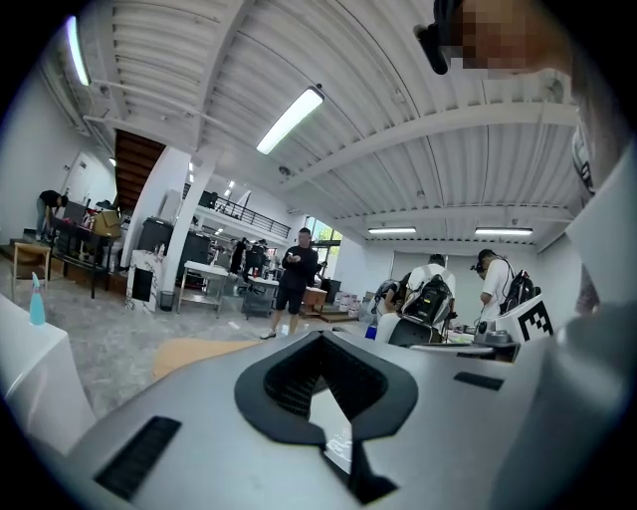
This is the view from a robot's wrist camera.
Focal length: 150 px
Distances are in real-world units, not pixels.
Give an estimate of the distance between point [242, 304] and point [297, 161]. 2.9m
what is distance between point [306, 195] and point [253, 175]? 1.3m
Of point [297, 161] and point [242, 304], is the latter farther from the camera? yes
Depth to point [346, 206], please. 3.5m
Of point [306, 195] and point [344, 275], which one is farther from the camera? point [344, 275]
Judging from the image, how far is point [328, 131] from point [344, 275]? 4.4m
